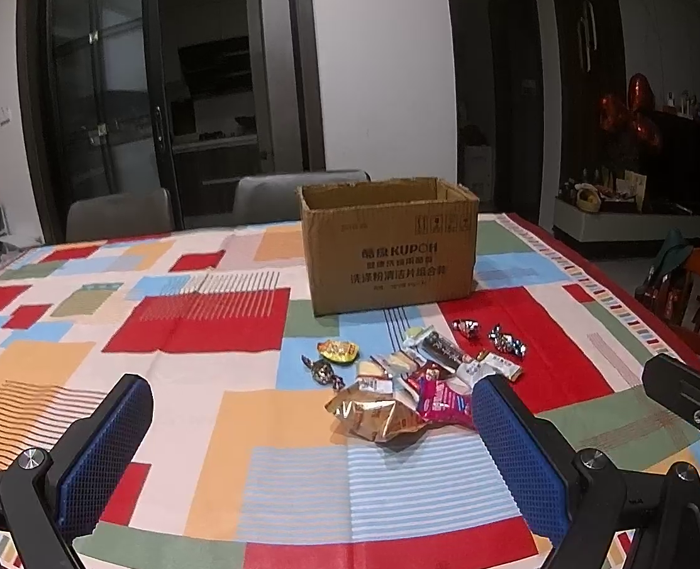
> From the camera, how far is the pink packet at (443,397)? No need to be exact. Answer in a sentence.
The picture puts the pink packet at (443,397) at a depth of 34 cm.
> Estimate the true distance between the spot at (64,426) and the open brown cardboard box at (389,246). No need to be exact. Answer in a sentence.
Going straight from the spot at (64,426) to the open brown cardboard box at (389,246) covers 45 cm.
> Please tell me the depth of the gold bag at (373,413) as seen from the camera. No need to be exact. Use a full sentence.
The camera's distance to the gold bag at (373,413) comes out to 32 cm.
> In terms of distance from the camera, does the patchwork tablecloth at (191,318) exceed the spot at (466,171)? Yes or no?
No.
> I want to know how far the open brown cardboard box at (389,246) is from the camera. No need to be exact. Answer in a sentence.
The distance from the camera to the open brown cardboard box at (389,246) is 49 cm.
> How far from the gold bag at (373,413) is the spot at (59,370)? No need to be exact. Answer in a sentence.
The distance from the spot at (59,370) to the gold bag at (373,413) is 41 cm.
